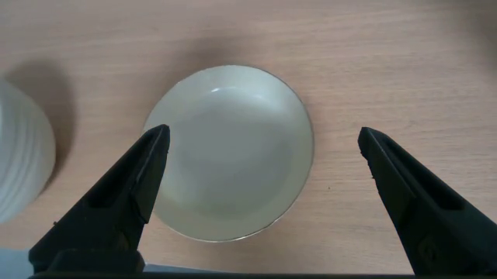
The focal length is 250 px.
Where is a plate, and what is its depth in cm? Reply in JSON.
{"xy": [231, 111], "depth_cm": 22.4}
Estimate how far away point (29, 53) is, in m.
0.33
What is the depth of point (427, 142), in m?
0.18
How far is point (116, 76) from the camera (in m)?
0.28
